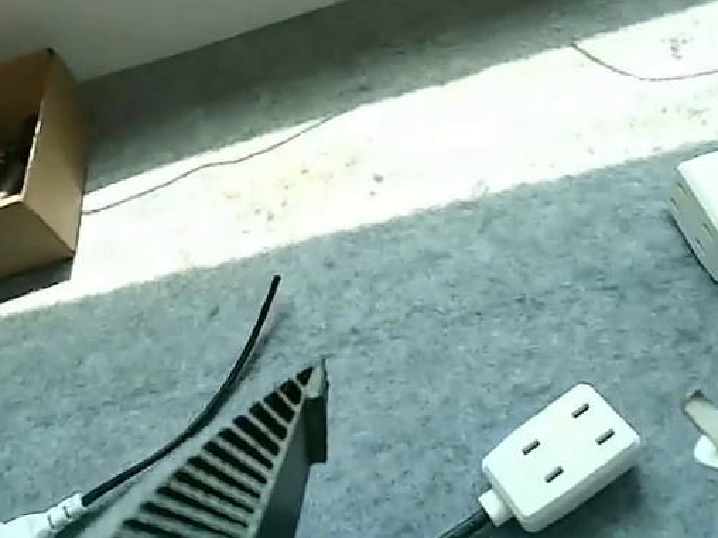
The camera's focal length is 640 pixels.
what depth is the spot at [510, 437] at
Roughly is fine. 23cm
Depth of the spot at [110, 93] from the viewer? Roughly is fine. 48cm
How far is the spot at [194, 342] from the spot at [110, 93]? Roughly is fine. 25cm
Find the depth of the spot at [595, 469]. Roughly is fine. 21cm
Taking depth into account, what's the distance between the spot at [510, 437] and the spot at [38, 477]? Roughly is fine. 21cm
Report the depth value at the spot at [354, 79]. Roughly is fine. 41cm
